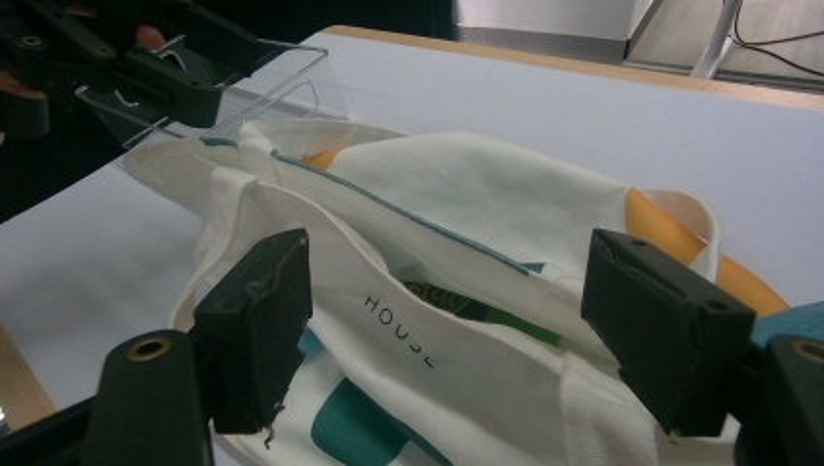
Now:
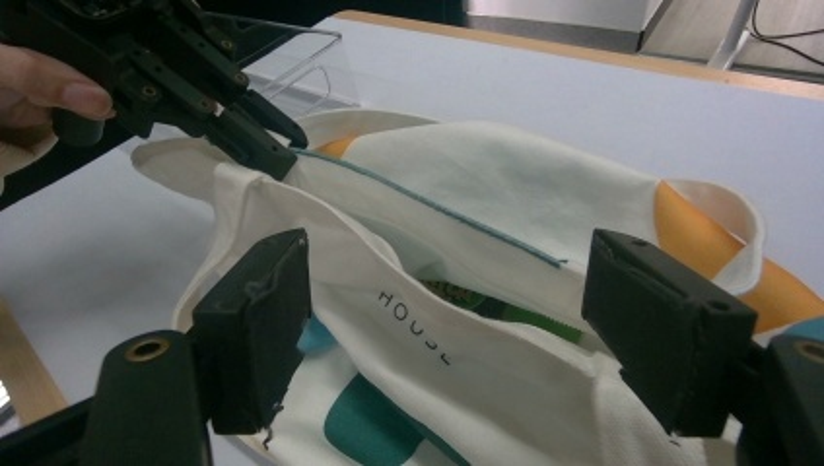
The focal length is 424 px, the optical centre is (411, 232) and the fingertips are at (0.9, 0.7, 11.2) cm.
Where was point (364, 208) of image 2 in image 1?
[349, 215]
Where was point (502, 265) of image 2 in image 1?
[479, 269]
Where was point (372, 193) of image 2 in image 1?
[356, 202]
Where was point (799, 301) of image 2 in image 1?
[757, 298]
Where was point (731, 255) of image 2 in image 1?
[696, 255]
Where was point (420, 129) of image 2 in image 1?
[403, 140]
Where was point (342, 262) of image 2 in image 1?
[331, 266]
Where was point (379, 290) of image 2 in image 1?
[366, 294]
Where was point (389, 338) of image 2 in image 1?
[375, 342]
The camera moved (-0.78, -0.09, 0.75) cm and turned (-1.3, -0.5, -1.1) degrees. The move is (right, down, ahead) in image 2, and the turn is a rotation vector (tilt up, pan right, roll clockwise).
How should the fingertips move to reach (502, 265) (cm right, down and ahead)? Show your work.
Same point in image 1: (479, 269)
Lens distortion: small
With the camera's turn undone = (479, 269) rotated by (1.3, 0.5, 1.1) degrees = (482, 261)
Disparity in x = 482 - 502 = -20 px
Pixels from centre = 482 - 411 = 71 px
Depth = (focal length * move right - pixels from centre * move ahead) / disparity = (424 * (-0.78) - 71 * 0.75) / (-20) = (-330.72 - 53.25) / (-20) = -383.97 / (-20) = 19.2 cm
Right of the camera = (x - centre x) * depth / focal length = (502 - 411) * 19.2 / 424 = 4.1 cm
Down from the camera = (y - centre y) * depth / focal length = (265 - 232) * 19.2 / 424 = 1.5 cm
Offset = (right, down, depth) - fingertips = (4.1, 1.5, 19.2) - (0.9, 0.7, 11.2) = (3.2, 0.8, 8.0) cm
Between the fingers? no
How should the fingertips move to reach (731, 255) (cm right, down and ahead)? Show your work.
Same point in image 1: (696, 255)
Lens distortion: small
With the camera's turn undone = (696, 255) rotated by (1.3, 0.5, 1.1) degrees = (701, 251)
Disparity in x = 701 - 731 = -30 px
Pixels from centre = 701 - 411 = 290 px
Depth = (focal length * move right - pixels from centre * move ahead) / disparity = (424 * (-0.78) - 290 * 0.75) / (-30) = (-330.72 - 217.5) / (-30) = -548.22 / (-30) = 18.3 cm
Right of the camera: about 14.0 cm
Down from the camera: about 1.0 cm
Offset = (right, down, depth) - fingertips = (14.0, 1.0, 18.3) - (0.9, 0.7, 11.2) = (13.1, 0.3, 7.1) cm
Between the fingers? no
